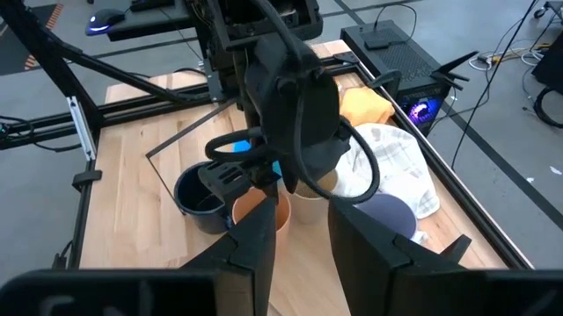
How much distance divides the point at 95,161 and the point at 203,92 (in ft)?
1.072

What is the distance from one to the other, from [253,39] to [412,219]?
291mm

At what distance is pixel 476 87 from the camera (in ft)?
6.779

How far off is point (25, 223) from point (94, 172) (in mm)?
1288

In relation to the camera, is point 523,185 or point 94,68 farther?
point 523,185

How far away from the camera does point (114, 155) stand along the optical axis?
687 millimetres

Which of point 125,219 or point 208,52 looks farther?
point 208,52

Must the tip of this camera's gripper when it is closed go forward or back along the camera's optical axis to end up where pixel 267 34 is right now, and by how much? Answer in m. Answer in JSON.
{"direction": "forward", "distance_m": 0.109}

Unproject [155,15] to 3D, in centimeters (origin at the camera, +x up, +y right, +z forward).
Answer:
(53.2, -45.3, 104.2)

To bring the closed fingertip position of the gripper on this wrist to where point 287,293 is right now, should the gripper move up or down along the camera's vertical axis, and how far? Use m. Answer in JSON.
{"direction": "down", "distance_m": 0.184}

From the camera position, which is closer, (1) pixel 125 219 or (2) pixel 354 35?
(1) pixel 125 219

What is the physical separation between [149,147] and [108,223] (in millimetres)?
208

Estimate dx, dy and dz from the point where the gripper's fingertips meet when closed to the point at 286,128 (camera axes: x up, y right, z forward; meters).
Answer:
(0.042, -0.005, 0.100)

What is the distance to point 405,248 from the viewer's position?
6.7 cm

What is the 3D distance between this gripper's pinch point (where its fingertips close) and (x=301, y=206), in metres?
0.344

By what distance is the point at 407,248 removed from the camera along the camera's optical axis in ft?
0.221

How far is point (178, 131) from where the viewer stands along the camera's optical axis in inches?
28.84

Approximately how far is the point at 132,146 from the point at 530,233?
176.4cm

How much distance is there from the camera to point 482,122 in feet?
6.062

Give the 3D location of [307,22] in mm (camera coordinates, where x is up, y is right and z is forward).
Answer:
(112, 23, 232)

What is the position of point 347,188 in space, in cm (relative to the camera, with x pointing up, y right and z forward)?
(-5.0, 12.3, 51.3)

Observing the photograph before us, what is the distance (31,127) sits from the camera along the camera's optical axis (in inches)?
29.03

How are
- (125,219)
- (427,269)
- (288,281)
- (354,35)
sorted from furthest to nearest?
(354,35) → (125,219) → (288,281) → (427,269)

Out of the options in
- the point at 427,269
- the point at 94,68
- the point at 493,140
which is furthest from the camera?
the point at 493,140

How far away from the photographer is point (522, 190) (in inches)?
59.92

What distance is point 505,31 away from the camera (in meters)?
2.523

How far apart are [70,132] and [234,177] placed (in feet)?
2.184
